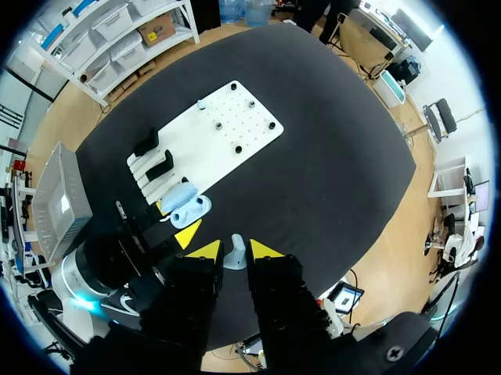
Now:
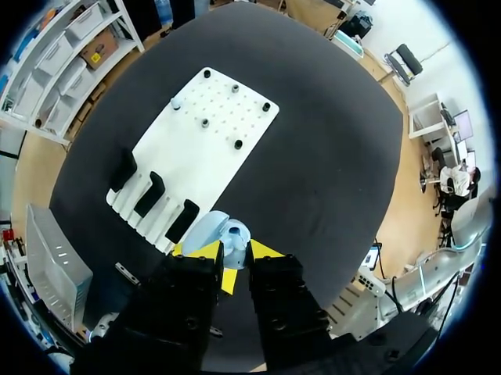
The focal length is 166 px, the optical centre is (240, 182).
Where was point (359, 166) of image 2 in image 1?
[346, 201]
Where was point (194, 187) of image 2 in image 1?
[194, 172]
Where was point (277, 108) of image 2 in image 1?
[282, 129]
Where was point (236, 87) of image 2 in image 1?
[253, 103]
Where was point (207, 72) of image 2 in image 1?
[234, 85]
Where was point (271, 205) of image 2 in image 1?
[249, 206]
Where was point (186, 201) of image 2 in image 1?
[183, 178]
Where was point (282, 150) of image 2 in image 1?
[274, 165]
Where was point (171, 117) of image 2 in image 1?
[195, 114]
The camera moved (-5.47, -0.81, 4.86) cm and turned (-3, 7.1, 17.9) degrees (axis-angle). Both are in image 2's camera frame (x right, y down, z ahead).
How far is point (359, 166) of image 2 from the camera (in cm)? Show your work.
Same point in image 1: (346, 201)
Lens distortion: too large to triangulate
Estimated depth ≈ 26.6 cm
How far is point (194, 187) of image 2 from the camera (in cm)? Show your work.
Same point in image 1: (194, 172)
Lens distortion: small
Without the rotation = (194, 172) rotated by (3, -7.1, -17.9) degrees = (169, 181)
Shift in x = 169 - 194 = -25 px
Pixels from centre = 169 - 240 = -71 px
Depth = (focal length × move right - pixels from centre × move ahead) / shift = (166 × (-5.47) - (-71) × 4.86) / (-25) = (-908.02 - (-345.06)) / (-25) = -562.96 / (-25) = 22.5 cm
